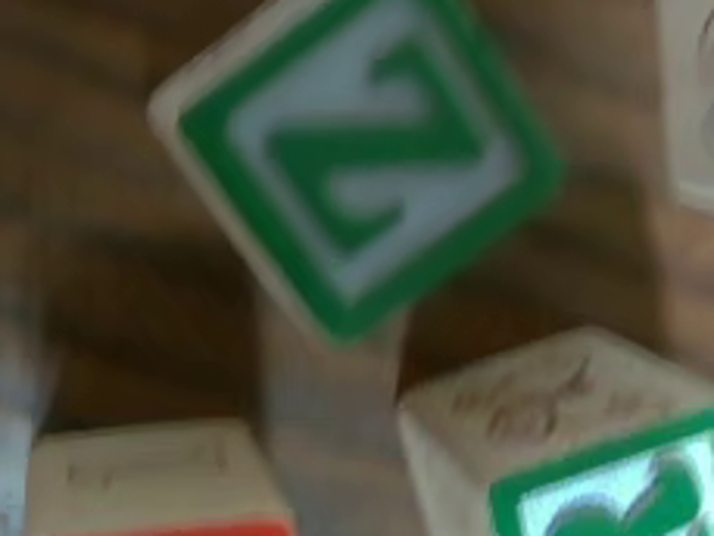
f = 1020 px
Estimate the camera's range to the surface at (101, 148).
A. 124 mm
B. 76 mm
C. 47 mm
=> A
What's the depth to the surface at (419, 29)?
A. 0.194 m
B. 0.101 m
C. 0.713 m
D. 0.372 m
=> B
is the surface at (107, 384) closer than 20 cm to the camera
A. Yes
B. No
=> A
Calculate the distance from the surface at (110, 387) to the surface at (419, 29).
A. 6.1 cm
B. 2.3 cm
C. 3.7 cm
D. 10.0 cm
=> A
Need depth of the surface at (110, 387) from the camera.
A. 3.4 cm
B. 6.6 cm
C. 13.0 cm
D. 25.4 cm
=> C
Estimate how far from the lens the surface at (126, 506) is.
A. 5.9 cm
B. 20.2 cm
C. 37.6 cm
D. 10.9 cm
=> D
